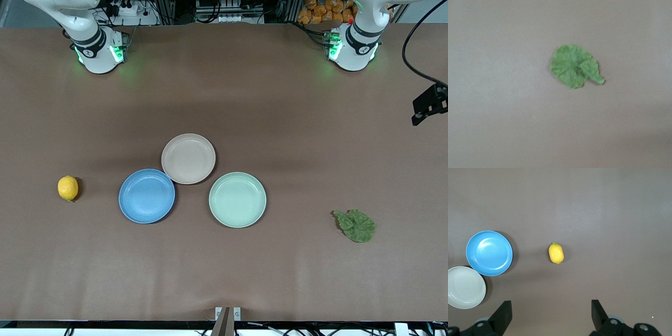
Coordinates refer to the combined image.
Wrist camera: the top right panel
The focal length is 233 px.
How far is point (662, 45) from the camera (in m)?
0.620
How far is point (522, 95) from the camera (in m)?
0.618
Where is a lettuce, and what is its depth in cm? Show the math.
Pixel: (574, 67)
Endpoints: (554, 54), (599, 83)
Size in the image = √((599 − 554)² + (83 − 54)²) = 54 px
True size ≈ 14.2 cm
Distance = focal length × true size / size in the image = 233 × 14.2 / 54 = 61.3 cm
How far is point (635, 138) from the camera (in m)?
0.635
